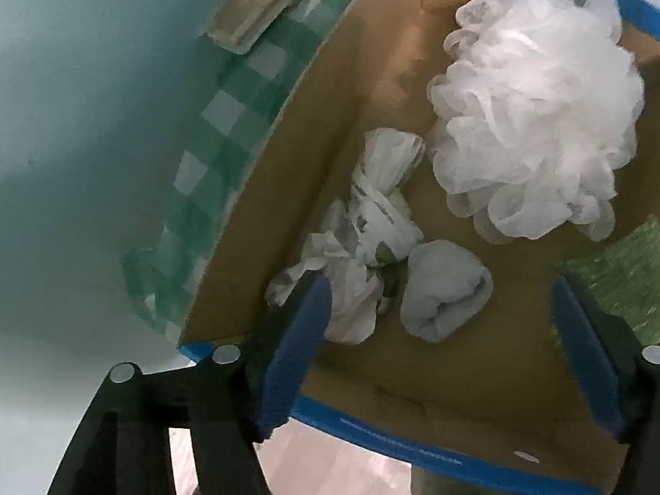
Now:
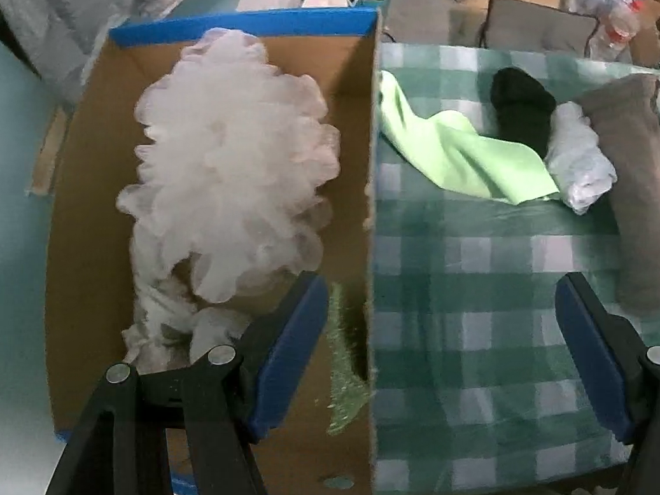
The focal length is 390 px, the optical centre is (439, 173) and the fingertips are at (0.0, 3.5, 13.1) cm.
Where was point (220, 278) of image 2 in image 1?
[532, 217]
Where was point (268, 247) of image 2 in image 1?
[591, 202]
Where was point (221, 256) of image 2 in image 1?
[539, 194]
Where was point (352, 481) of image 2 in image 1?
[533, 455]
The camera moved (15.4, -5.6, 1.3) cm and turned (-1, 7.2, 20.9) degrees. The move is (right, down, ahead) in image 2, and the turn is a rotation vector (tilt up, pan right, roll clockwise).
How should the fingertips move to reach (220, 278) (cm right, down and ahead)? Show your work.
In image 1: (532, 217)
Lens distortion: too large to triangulate
Estimated depth ≈ 19.1 cm
Right of the camera ≈ -12.4 cm
Down from the camera ≈ 6.0 cm
Offset = (right, down, depth) − fingertips = (-12.4, 6.0, 19.1) − (0.0, 3.5, 13.1) = (-12.4, 2.5, 6.0) cm
Between the fingers? no
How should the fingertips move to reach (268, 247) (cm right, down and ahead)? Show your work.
In image 1: (591, 202)
Lens distortion: too large to triangulate
Estimated depth ≈ 20.1 cm
Right of the camera ≈ -9.6 cm
Down from the camera ≈ 4.2 cm
Offset = (right, down, depth) − fingertips = (-9.6, 4.2, 20.1) − (0.0, 3.5, 13.1) = (-9.6, 0.7, 7.0) cm
Between the fingers? no
